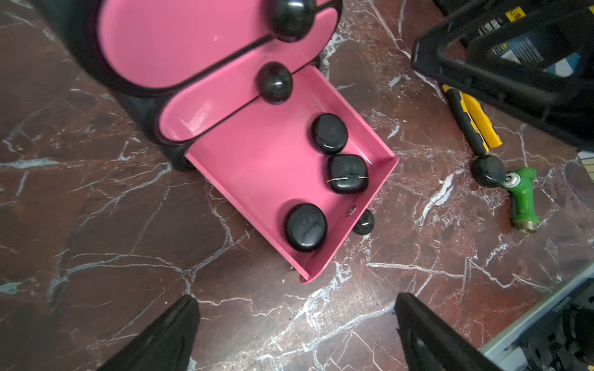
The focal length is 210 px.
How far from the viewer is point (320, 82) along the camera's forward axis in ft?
0.83

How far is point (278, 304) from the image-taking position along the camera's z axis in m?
0.22

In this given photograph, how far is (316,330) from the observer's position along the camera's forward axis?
0.726 ft

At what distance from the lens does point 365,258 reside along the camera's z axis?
0.25 metres

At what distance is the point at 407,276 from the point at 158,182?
308 millimetres

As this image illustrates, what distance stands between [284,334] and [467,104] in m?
0.42

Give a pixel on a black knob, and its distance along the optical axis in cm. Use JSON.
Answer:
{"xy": [273, 83], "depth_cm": 15.9}

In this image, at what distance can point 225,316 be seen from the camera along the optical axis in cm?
20.4

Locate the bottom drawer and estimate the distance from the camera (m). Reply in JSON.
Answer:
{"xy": [257, 166], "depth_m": 0.237}

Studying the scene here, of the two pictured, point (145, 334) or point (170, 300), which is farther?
point (170, 300)

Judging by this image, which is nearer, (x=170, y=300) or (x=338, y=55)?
(x=170, y=300)

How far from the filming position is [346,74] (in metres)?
0.32

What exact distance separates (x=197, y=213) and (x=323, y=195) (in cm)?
14.3

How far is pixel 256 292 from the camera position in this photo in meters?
0.22

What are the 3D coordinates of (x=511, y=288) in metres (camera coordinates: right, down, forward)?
(0.305, 0.138, 0.294)

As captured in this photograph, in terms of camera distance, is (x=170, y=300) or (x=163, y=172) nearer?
(x=170, y=300)

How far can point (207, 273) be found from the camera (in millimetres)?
209

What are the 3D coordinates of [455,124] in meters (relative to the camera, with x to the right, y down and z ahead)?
(0.264, -0.094, 0.346)

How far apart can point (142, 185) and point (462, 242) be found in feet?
1.34
